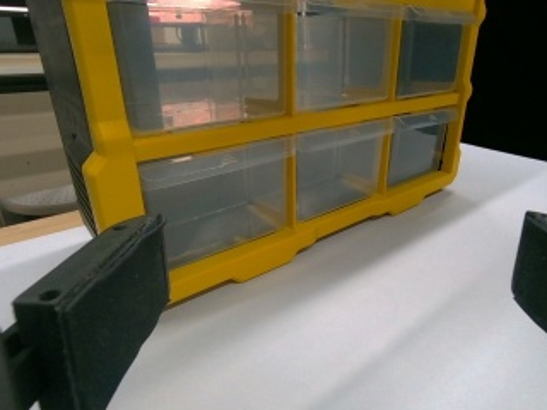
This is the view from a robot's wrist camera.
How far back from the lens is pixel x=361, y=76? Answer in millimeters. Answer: 316 mm
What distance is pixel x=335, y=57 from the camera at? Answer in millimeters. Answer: 292 mm
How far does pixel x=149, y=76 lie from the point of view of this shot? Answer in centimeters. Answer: 21.1 cm
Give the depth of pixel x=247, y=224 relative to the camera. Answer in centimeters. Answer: 29.5 cm
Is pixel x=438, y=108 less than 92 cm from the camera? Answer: Yes
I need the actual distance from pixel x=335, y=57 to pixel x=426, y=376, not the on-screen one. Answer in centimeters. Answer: 23.5 cm
